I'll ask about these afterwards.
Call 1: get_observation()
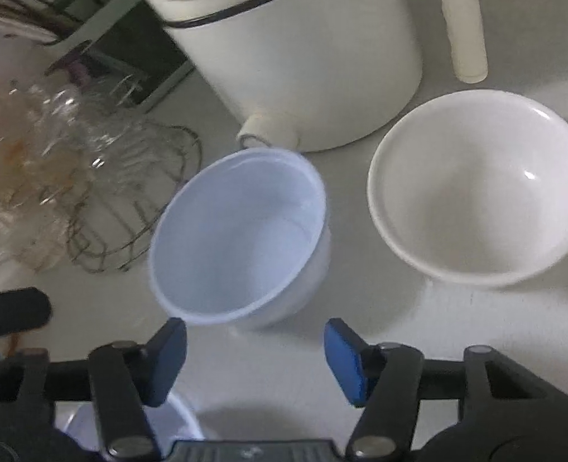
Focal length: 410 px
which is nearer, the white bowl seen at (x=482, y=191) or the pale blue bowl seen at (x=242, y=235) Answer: the white bowl
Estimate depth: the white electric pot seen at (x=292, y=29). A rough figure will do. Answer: 8 inches
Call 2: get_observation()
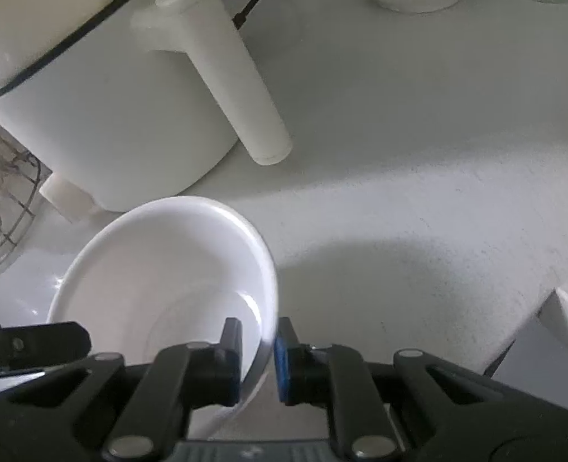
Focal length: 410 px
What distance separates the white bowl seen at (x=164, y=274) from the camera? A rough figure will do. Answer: 7 inches
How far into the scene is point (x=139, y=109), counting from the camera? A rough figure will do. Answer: 8 inches
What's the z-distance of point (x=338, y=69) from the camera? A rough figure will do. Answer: 11 inches
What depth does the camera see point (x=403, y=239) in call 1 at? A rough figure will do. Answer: 8 inches
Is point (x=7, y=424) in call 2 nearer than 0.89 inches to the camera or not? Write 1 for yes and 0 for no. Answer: 0
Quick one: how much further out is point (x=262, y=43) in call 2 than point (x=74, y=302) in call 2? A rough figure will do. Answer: 7 inches
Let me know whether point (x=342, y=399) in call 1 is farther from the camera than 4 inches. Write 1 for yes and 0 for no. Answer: 1
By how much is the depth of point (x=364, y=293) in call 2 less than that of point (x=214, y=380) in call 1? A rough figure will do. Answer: 2 inches
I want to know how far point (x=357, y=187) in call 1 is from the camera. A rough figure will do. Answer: 11 inches
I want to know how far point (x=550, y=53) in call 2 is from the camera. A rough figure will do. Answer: 9 inches
